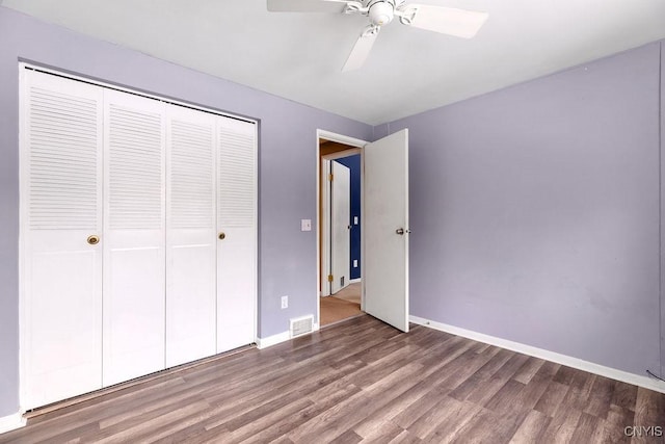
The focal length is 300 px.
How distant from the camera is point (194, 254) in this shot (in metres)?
2.34

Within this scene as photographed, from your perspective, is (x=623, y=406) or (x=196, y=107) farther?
(x=196, y=107)

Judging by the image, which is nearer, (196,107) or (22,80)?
(22,80)

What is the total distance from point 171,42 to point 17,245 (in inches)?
58.9

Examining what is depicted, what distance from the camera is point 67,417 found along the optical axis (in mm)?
1692

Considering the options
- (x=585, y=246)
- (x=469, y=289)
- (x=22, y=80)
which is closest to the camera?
(x=22, y=80)

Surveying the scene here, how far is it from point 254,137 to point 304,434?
224 cm

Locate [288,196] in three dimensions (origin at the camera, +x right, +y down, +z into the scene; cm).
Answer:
(-42, -25, 282)

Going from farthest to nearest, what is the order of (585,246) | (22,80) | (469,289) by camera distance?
(469,289) > (585,246) > (22,80)

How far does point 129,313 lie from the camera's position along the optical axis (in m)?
2.04

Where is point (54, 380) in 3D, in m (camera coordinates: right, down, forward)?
(-1.67, 0.95, 1.79)

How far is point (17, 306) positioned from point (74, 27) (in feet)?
5.37

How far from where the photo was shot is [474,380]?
210 cm

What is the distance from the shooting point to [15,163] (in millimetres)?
1632

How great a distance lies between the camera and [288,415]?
5.65ft

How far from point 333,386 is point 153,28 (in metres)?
2.53

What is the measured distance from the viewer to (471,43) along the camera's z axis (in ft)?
6.35

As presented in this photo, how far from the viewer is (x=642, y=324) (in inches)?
78.2

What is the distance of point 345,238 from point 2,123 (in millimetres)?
3931

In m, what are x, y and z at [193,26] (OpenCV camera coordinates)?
(-0.83, -1.17, 1.78)

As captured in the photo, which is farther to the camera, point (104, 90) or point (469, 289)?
point (469, 289)

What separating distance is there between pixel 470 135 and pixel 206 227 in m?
2.52

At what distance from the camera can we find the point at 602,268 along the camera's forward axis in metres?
2.14
